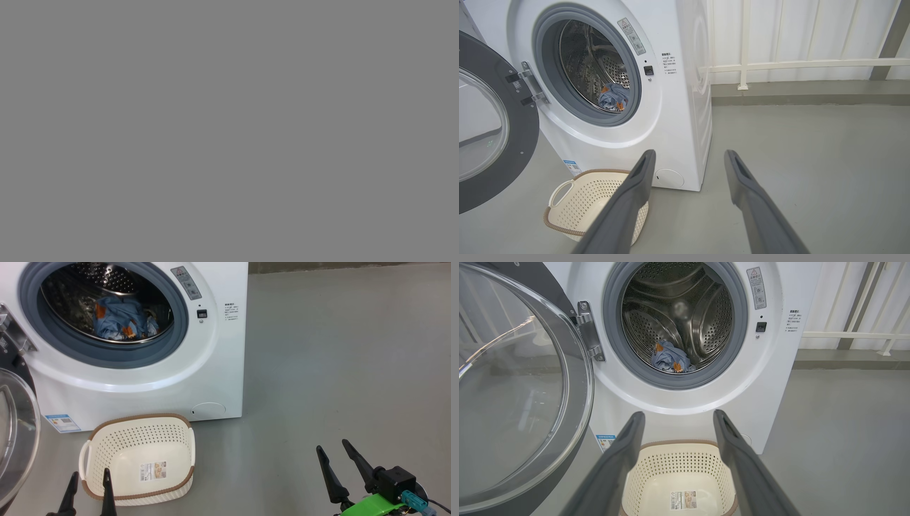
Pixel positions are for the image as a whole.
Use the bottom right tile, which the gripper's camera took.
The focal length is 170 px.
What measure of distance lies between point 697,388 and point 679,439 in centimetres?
19.1

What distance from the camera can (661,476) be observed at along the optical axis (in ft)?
1.796

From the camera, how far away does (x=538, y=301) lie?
7.94 inches

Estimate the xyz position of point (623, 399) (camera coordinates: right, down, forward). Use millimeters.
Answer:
(-163, 39, 464)

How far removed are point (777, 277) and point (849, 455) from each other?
68.0 cm

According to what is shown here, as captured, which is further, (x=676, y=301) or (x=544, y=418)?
(x=676, y=301)

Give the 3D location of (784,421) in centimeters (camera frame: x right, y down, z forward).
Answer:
(45.1, 15.9, 75.5)

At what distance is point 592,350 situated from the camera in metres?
0.382

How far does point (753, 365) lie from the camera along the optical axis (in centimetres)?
42.5

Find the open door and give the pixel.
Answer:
(511, 385)

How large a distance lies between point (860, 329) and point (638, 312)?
1.609 meters

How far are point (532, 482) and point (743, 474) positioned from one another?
0.242 m

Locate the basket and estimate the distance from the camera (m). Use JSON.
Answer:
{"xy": [677, 480], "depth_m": 0.536}

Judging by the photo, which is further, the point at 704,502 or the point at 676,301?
the point at 676,301

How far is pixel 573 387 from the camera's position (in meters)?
0.311

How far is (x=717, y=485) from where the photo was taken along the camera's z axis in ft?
1.674

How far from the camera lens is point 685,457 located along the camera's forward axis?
53.2cm

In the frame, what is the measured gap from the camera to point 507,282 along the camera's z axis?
18.0cm
